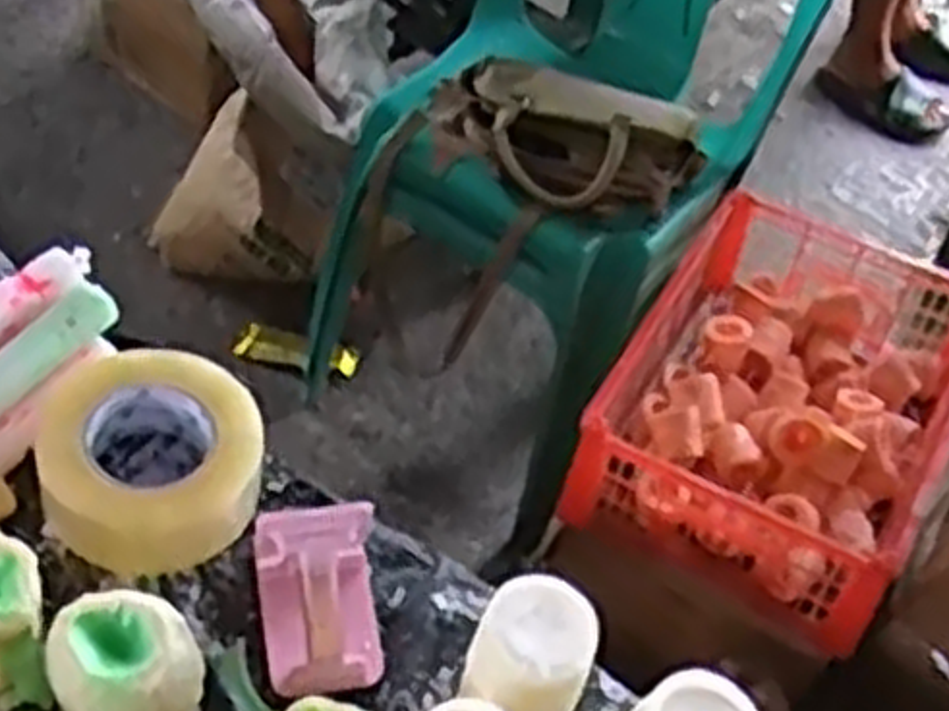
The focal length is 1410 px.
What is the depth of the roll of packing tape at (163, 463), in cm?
86.5
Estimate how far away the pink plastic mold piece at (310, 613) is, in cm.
79.2
